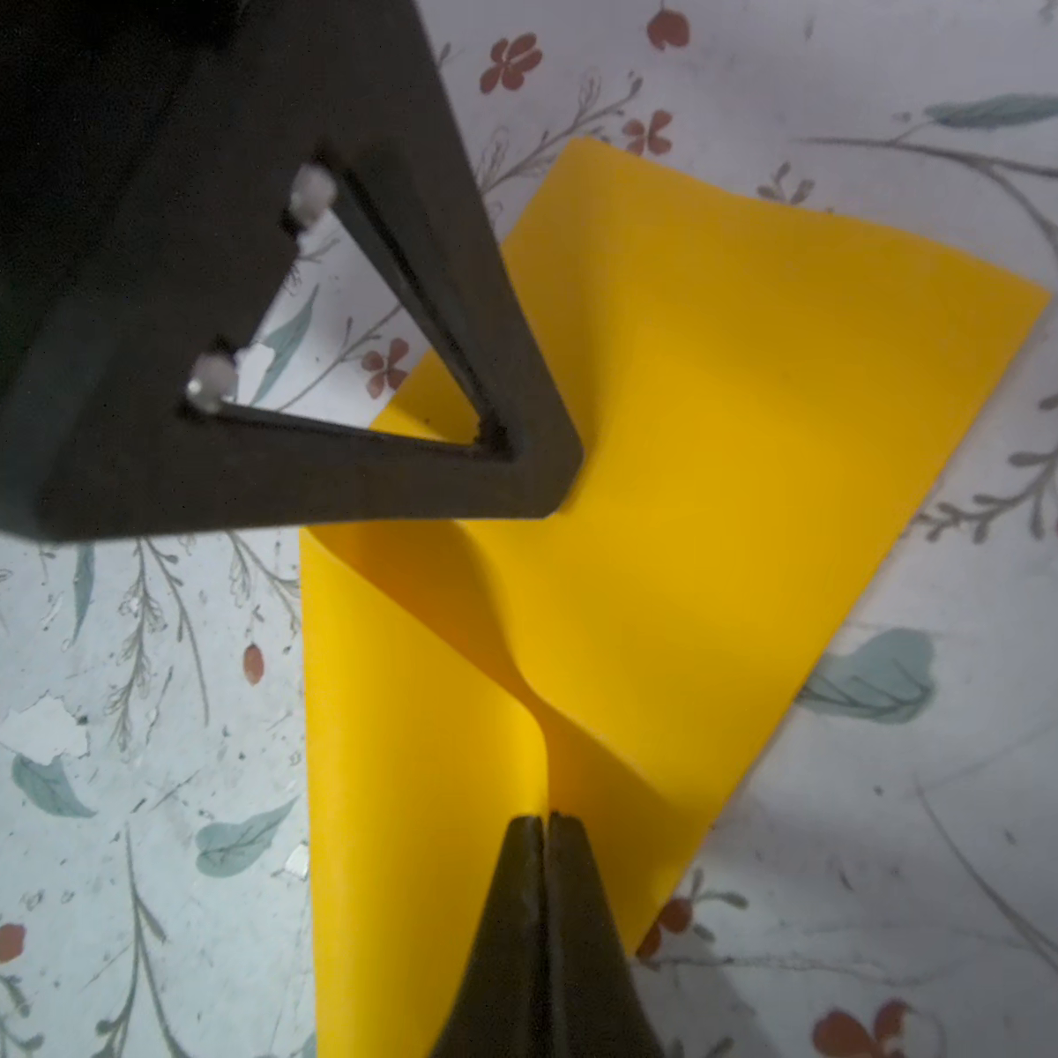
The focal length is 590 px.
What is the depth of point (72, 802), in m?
0.138
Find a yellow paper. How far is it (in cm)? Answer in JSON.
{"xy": [573, 663], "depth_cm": 10.6}
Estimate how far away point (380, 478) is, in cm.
7.9
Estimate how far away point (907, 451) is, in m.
0.098
